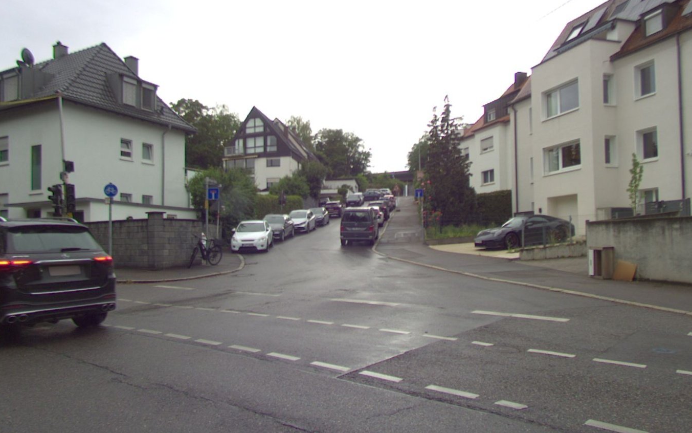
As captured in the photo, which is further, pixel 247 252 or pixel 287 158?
pixel 287 158

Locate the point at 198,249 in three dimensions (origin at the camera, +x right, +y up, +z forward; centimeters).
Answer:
(-526, -114, 1799)

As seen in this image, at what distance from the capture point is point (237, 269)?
718 inches

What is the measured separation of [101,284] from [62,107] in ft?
69.6

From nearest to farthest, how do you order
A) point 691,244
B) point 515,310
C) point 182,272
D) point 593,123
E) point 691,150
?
point 515,310 → point 691,244 → point 182,272 → point 691,150 → point 593,123

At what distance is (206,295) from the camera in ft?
39.5

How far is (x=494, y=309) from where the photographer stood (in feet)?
28.8

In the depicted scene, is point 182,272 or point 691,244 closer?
point 691,244

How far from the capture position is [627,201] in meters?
25.2

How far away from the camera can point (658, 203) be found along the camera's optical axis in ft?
69.7

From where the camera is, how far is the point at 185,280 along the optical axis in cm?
1527

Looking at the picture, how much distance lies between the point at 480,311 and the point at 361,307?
214 cm

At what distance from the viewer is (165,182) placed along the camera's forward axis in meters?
29.6

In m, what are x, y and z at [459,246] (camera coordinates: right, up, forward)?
(5.59, -1.47, 25.43)

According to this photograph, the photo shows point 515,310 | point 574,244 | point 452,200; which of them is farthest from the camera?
point 452,200

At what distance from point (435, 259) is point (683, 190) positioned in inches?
458

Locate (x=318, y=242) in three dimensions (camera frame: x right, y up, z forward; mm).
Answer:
(-1628, -1513, 30347)

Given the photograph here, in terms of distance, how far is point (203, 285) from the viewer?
14.3m

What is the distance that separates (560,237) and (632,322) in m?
15.3

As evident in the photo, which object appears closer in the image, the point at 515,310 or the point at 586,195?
the point at 515,310

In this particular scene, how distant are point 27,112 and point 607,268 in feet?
86.9

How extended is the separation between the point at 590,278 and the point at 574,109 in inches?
634

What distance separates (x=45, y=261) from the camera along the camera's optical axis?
6001 mm
